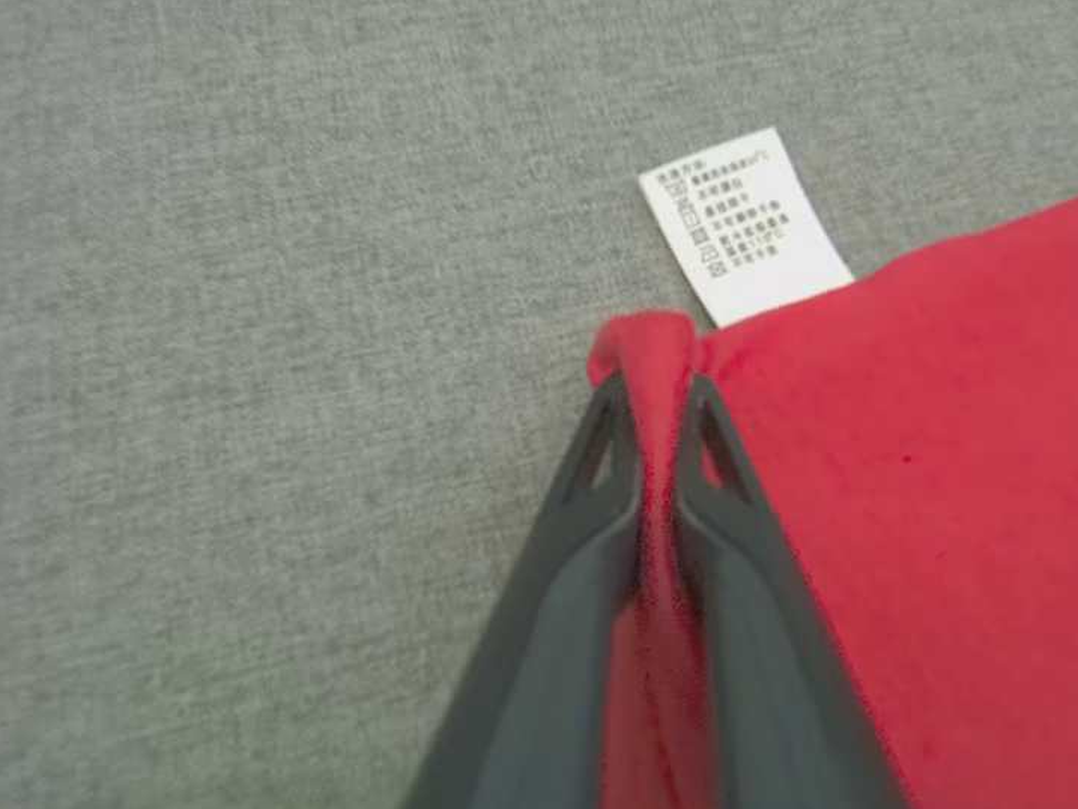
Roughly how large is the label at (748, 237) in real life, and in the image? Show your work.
Real size: about 3.0 cm
Edges: (703, 150), (782, 303)
Apparent size = sqrt((782 - 703)^2 + (303 - 150)^2) = 172 px
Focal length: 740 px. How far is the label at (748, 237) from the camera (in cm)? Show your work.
Distance = focal length * real size / apparent size = 740 * 3.0 / 172 = 12.9 cm
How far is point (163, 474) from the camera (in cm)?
10.3
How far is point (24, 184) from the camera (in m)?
0.117
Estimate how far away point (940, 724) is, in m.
0.104
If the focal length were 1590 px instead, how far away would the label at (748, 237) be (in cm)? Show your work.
Distance = focal length * real size / apparent size = 1590 * 3.0 / 172 = 27.7 cm
